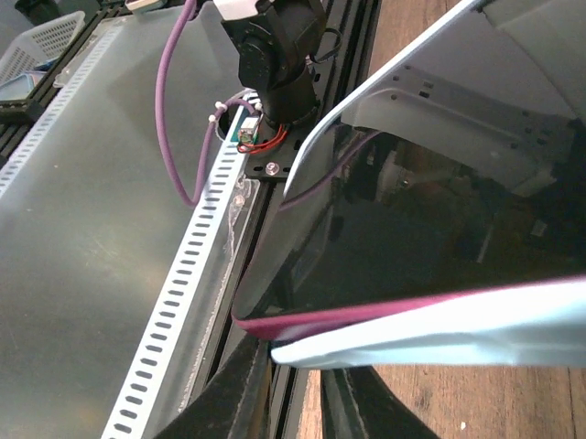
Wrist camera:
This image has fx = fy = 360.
(1) depth from camera for the spot at (59, 273)
Use cm. Round it.
Solution: 41 centimetres, roughly.
(2) The spot at (385, 369) and the spot at (236, 132): distance, in cm? Round it.
Solution: About 32 centimetres apart.
(3) What's the range from the camera to the spot at (158, 253), in cm? Round it.
Solution: I'd estimate 39 centimetres.
(4) what is distance of the spot at (56, 55) to the camera
Use cm. Round it.
Solution: Roughly 112 centimetres from the viewpoint.
